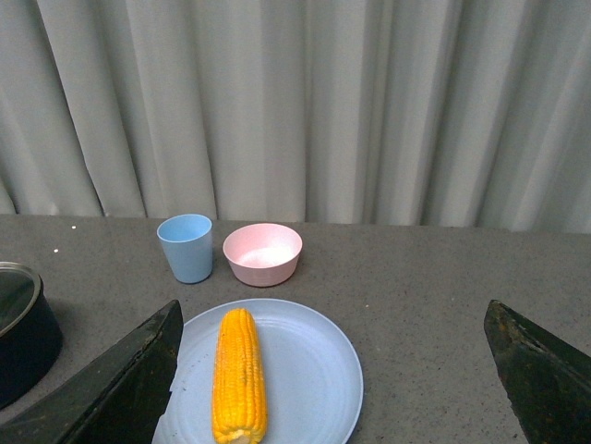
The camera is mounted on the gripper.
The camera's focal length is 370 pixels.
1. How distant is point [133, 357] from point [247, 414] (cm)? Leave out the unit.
28.3
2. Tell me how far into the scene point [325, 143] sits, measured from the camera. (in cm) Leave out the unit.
64.8
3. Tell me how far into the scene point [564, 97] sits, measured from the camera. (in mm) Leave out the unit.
553
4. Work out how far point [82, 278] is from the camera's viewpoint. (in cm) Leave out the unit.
56.6
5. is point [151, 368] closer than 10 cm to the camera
yes
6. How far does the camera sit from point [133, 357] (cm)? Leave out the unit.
7.5
